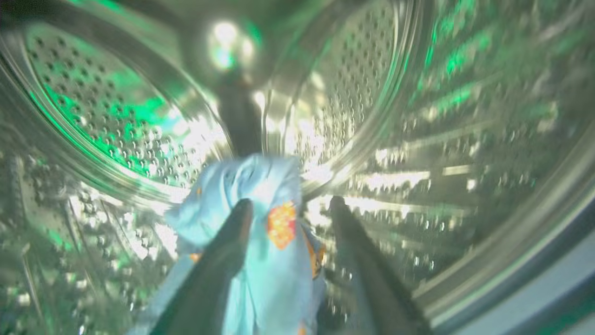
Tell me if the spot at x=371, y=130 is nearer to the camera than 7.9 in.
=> No.
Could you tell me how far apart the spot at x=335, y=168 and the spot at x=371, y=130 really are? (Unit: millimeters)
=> 80 mm.
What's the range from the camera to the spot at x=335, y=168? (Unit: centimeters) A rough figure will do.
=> 36 cm.
